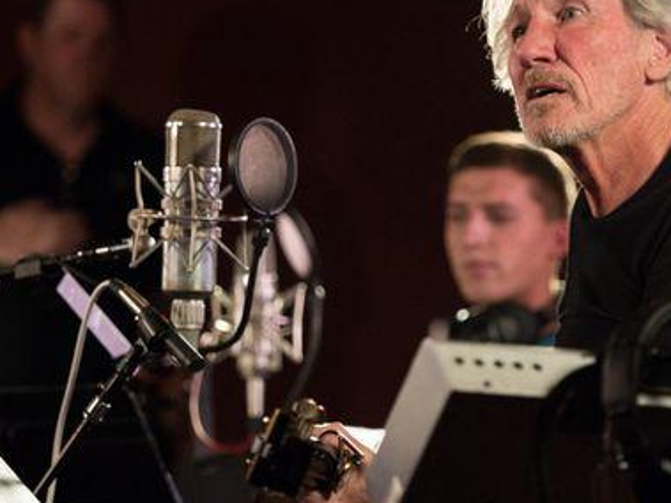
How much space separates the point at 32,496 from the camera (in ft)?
14.9

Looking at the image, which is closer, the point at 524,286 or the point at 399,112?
the point at 524,286

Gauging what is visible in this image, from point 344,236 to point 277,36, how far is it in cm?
70

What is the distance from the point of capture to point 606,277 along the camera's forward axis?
4849 mm

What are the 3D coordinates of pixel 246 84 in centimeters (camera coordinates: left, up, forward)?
(29, 55, 1131)

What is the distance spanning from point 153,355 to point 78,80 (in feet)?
15.1

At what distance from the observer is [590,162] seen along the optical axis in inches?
197

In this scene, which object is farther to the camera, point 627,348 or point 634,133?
point 634,133

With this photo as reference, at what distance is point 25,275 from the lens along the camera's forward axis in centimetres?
517

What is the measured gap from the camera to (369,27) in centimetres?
1146

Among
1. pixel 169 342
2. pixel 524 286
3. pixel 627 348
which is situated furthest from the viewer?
pixel 524 286

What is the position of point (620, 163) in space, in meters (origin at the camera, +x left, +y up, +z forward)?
(-0.41, 0.13, 4.97)

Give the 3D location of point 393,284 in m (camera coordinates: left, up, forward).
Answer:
(-0.20, -0.11, 11.45)

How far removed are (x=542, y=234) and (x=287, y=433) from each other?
422 cm

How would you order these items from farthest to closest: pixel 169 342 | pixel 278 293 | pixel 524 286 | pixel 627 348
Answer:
pixel 278 293
pixel 524 286
pixel 169 342
pixel 627 348

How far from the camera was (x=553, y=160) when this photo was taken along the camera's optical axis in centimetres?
888

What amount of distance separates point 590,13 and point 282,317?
13.6 ft

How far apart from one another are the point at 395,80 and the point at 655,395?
25.8 feet

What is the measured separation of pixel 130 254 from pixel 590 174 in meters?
0.70

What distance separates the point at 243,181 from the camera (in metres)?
4.82

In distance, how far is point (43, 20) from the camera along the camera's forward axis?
30.6 feet

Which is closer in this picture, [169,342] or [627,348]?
[627,348]

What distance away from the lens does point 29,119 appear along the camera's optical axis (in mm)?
9217
